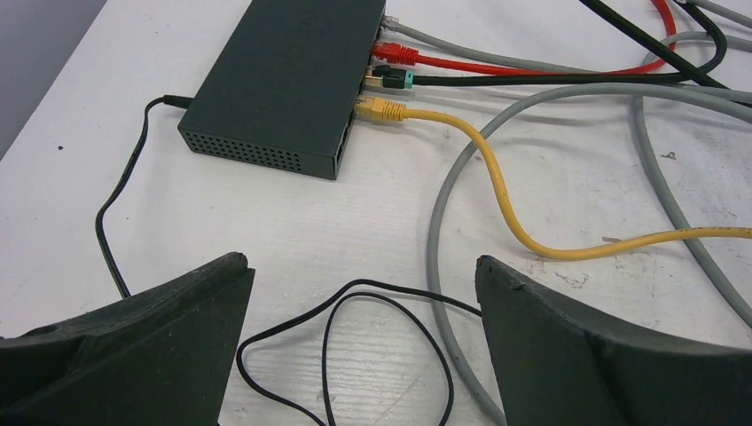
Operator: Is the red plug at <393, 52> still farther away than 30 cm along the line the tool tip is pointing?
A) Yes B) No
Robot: B
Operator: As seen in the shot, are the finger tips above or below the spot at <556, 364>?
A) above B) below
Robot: A
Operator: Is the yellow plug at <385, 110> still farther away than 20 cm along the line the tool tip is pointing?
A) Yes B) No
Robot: B
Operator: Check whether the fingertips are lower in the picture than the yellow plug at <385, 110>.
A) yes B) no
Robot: A
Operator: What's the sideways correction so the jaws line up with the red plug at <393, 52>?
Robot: right: 1.7 cm
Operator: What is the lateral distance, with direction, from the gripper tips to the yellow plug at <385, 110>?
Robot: right: 1.1 cm
